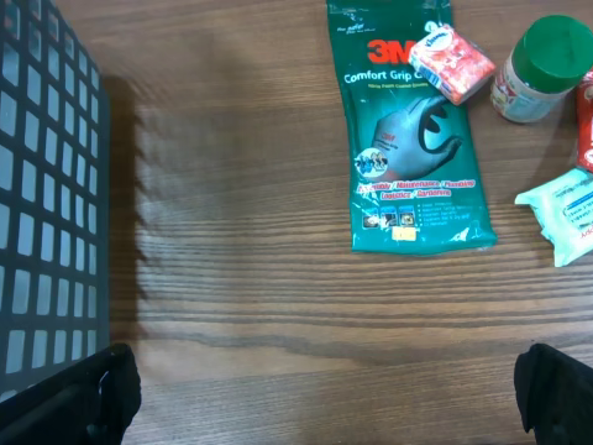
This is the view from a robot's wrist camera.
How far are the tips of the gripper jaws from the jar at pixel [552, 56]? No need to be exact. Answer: Approximately 36 centimeters.
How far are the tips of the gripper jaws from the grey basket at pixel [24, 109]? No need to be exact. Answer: Approximately 29 centimeters.
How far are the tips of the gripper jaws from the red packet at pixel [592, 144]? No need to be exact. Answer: Approximately 39 centimeters.
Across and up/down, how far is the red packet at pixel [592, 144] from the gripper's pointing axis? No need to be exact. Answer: 25 centimeters to the right and 3 centimeters down.
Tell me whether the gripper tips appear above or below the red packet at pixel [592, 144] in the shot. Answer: Below.
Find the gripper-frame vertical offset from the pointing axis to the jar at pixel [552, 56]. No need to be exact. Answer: 5 centimeters up.
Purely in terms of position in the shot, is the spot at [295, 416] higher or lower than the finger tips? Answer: Lower.
